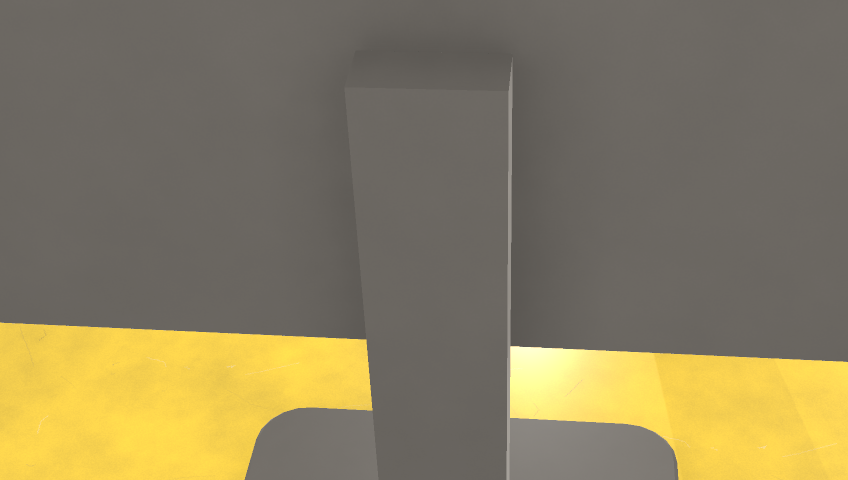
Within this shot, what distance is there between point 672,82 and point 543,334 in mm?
127

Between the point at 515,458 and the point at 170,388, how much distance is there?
0.666 feet

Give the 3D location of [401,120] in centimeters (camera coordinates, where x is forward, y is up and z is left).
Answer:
(42.7, 4.1, 0.8)

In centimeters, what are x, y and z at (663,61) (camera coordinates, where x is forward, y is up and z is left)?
(43.2, 6.1, -8.2)

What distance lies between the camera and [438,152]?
43.4cm

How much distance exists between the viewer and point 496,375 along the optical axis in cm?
49.5

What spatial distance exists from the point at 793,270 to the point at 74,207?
282 mm

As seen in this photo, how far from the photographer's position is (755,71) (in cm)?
43.1

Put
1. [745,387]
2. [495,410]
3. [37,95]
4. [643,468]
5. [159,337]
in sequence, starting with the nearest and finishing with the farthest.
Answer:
[37,95] < [495,410] < [643,468] < [745,387] < [159,337]

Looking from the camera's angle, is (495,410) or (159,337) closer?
(495,410)

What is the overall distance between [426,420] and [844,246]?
6.99 inches

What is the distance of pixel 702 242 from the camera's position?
478mm

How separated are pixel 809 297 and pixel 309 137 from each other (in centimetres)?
20.3

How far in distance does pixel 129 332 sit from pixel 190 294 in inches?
9.59

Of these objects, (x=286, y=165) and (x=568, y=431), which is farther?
(x=568, y=431)

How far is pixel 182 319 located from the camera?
0.532 m

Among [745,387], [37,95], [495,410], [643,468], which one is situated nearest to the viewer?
[37,95]

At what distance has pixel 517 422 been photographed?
0.667 meters

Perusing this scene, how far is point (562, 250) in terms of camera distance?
1.599 feet

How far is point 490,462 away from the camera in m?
0.527

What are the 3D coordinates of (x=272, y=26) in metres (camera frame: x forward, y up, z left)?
(0.441, 0.075, 0.053)

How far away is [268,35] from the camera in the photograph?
0.443m

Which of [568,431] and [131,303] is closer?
[131,303]
